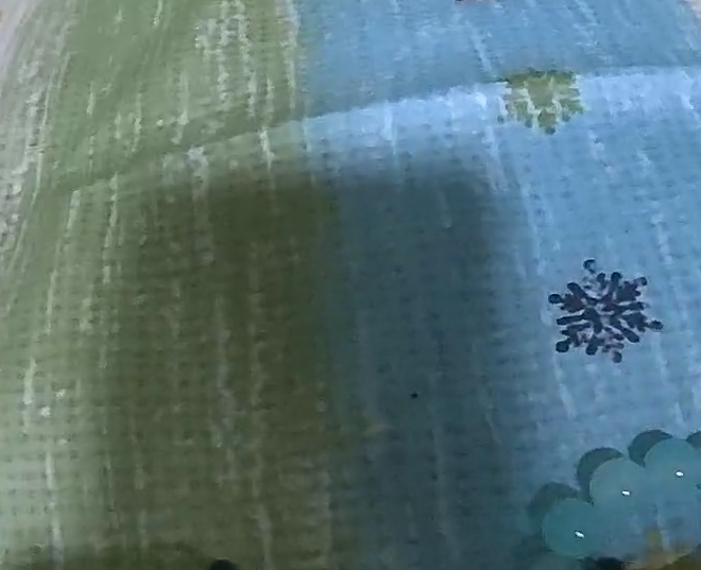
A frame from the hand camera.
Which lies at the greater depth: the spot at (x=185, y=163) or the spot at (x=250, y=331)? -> spot at (x=185, y=163)
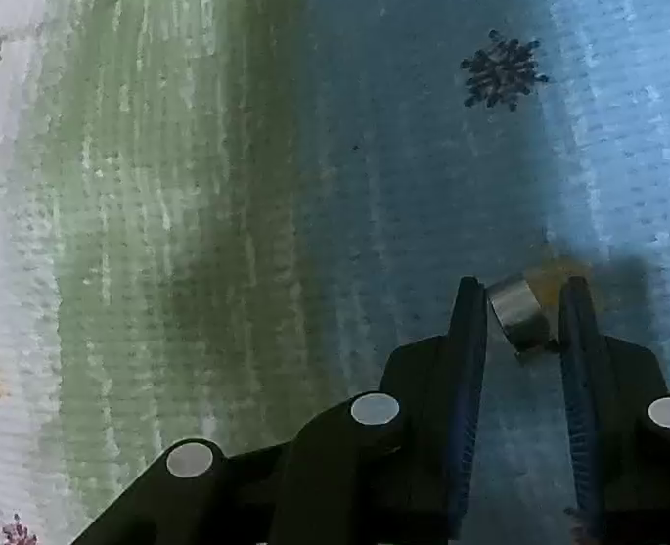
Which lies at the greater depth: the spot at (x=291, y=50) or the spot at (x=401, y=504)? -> spot at (x=291, y=50)
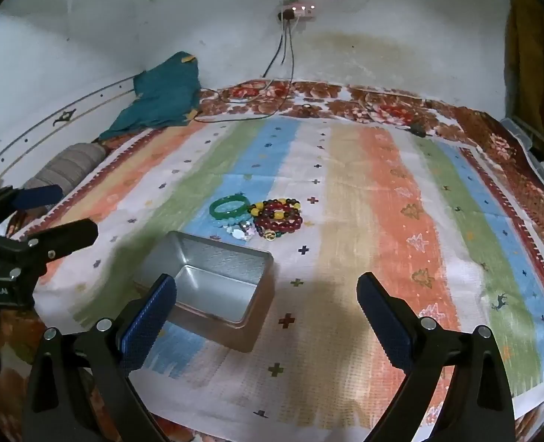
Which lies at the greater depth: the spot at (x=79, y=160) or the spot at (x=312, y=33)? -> spot at (x=312, y=33)
